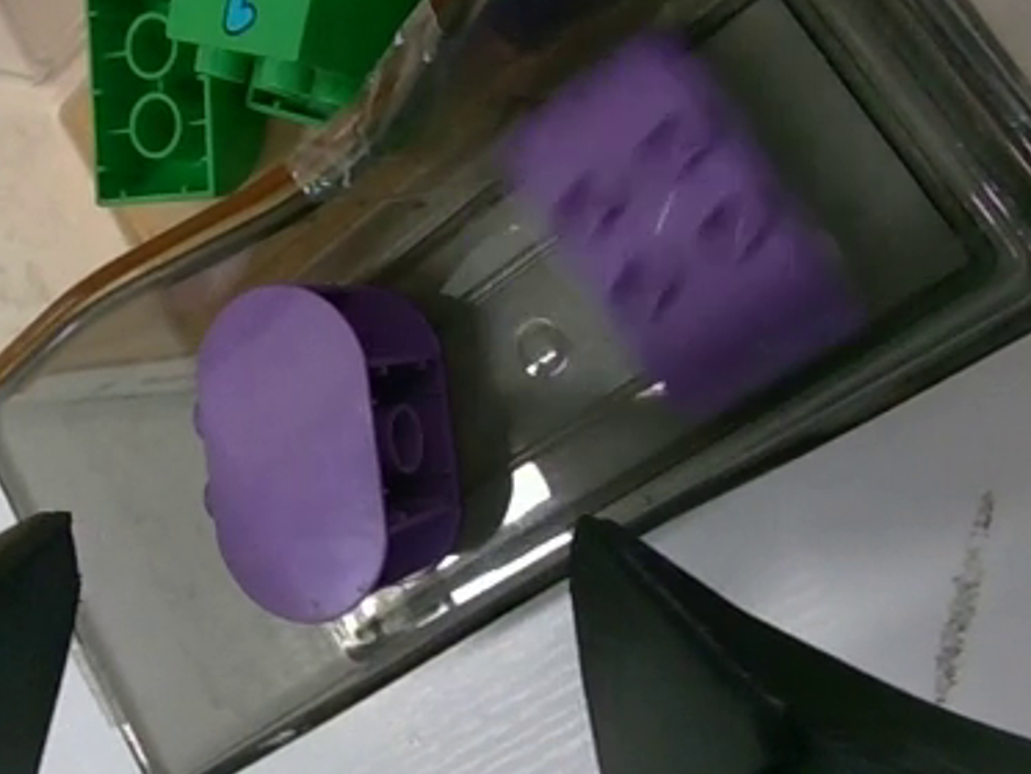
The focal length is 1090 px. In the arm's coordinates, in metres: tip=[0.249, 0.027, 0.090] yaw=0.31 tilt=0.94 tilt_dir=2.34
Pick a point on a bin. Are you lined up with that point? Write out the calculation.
Bin: pixel (136, 579)
Spot straight below the gripper: (531, 480)
Offset right in the picture ~ -0.055 m
Offset up in the picture ~ -0.016 m
Picture right, in the arm's axes = (cos(yaw), sin(yaw)) = (cos(0.31), sin(0.31)) = (0.952, 0.305)
Picture up, in the arm's axes = (-sin(yaw), cos(yaw)) = (-0.305, 0.952)
Move = offset right * picture right + offset up * picture up = -0.055 * (0.952, 0.305) + (-0.016) * (-0.305, 0.952) = (-0.047, -0.032) m
Goal = tip + move = (0.249, 0.027) + (-0.047, -0.032) = (0.202, -0.005) m
Distance to move = sqrt((-0.047)**2 + (-0.032)**2) = 0.057 m
Lined up (within 0.02 m)? 0.057 >= 0.02, so no
